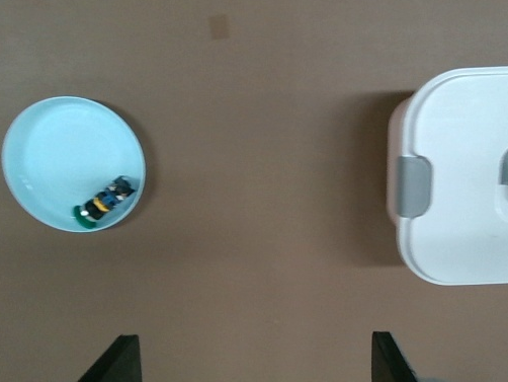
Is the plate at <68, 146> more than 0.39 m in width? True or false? false
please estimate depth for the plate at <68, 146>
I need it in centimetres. 53.5 cm
